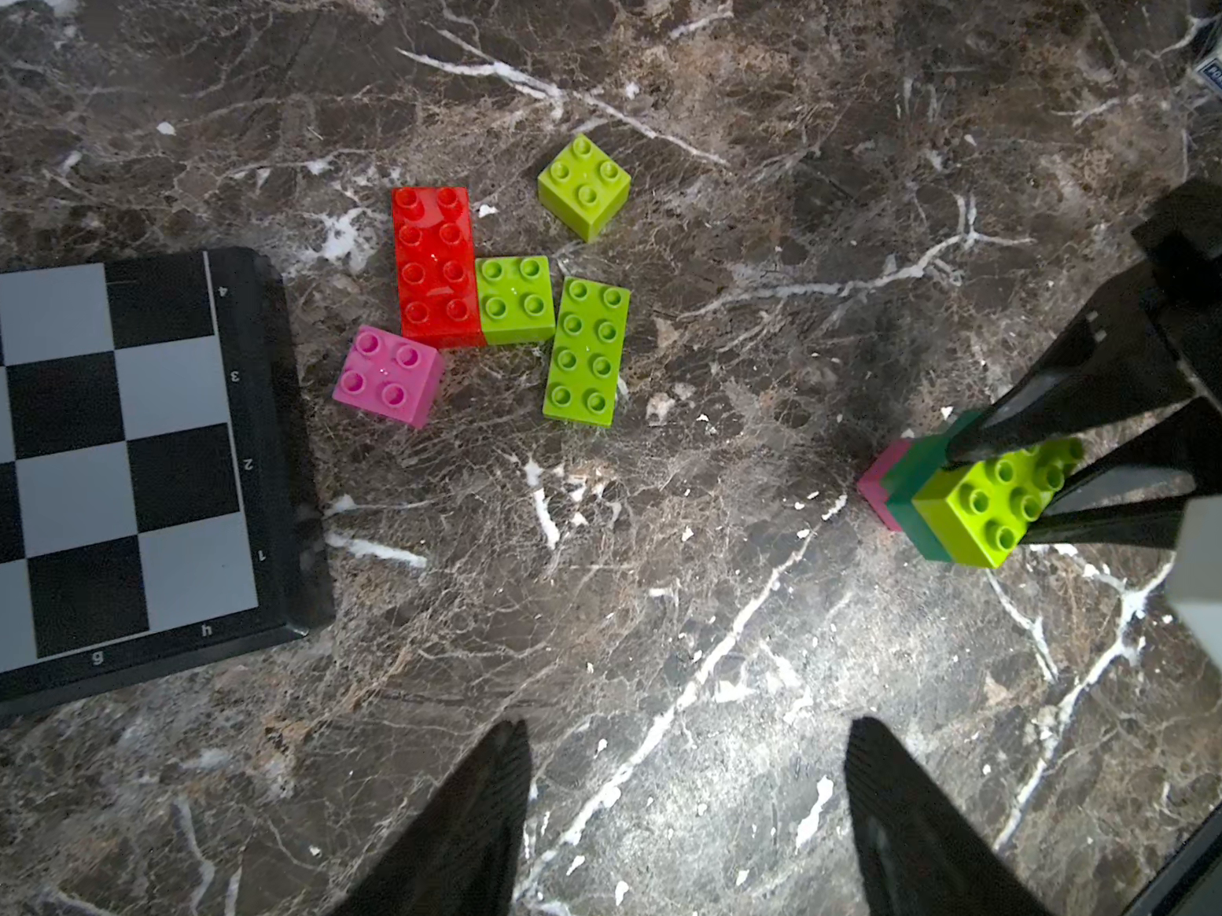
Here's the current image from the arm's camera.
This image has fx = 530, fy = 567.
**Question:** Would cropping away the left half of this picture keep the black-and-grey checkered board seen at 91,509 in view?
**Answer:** No.

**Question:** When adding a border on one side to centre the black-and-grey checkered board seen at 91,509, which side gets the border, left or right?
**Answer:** Left.

